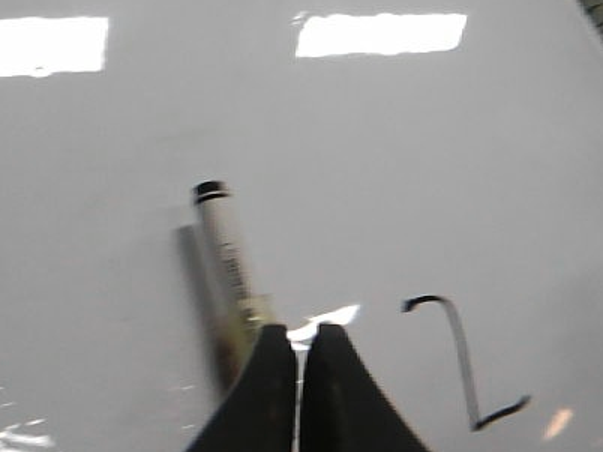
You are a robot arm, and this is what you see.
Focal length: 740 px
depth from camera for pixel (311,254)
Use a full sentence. The camera sees pixel (311,254) at a depth of 0.339 m.
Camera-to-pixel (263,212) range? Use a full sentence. The scene depth at pixel (263,212) is 0.332 m.
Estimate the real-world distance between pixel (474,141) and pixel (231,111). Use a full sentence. As the crow flies, pixel (474,141) to pixel (231,111) is 0.186 m.
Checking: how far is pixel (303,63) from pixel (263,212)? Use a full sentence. The estimated distance from pixel (263,212) to pixel (303,63) is 0.102 m.
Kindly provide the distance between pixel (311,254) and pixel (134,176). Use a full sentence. The straight-line distance between pixel (311,254) and pixel (134,176) is 0.089 m.
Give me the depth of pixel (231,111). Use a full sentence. Pixel (231,111) has a depth from the camera of 0.346 m.
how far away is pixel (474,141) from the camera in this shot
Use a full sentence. The camera is separated from pixel (474,141) by 0.465 m.
